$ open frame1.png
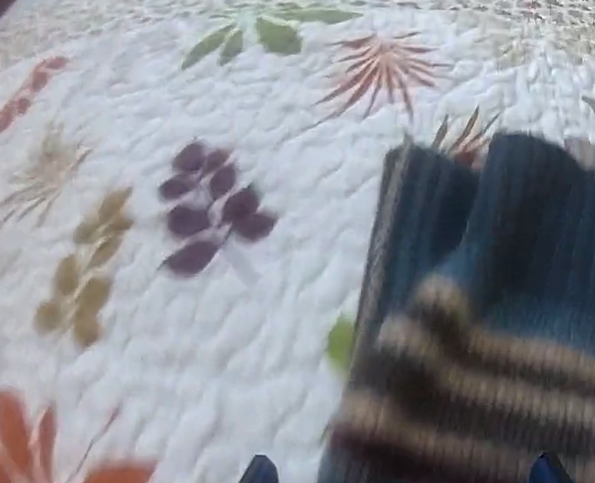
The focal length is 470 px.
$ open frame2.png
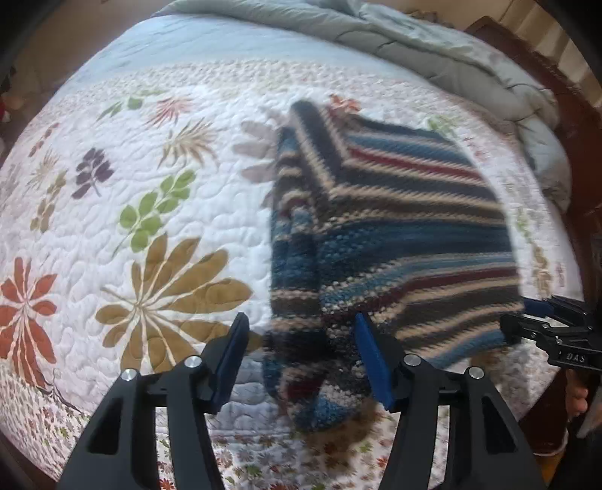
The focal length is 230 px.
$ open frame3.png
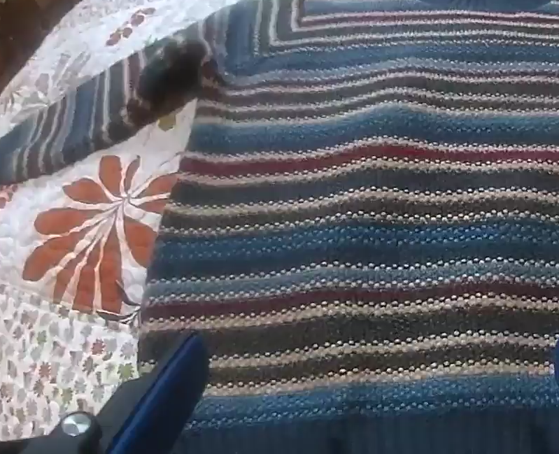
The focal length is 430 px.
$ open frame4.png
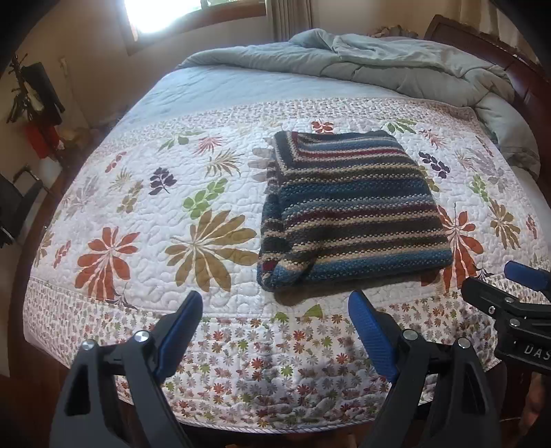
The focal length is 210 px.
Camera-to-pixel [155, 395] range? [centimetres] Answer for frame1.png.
20.3 centimetres
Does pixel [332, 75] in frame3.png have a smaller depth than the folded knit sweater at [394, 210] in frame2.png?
no
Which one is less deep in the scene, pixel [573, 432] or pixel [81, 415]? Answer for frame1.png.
pixel [573, 432]
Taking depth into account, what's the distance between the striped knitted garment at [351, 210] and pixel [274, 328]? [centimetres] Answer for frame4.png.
16.7 centimetres
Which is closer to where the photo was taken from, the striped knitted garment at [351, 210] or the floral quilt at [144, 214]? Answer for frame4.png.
the striped knitted garment
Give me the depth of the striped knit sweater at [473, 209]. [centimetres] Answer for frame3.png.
25.5 centimetres
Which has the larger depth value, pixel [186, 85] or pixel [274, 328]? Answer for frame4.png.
pixel [186, 85]
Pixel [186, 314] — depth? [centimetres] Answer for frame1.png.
22.2 centimetres
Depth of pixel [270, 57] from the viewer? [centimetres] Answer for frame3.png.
40.2 centimetres
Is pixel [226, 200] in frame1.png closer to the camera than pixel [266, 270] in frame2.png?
no
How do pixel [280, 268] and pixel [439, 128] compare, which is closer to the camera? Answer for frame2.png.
pixel [280, 268]
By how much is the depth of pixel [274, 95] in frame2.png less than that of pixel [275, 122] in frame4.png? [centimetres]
19.5 centimetres
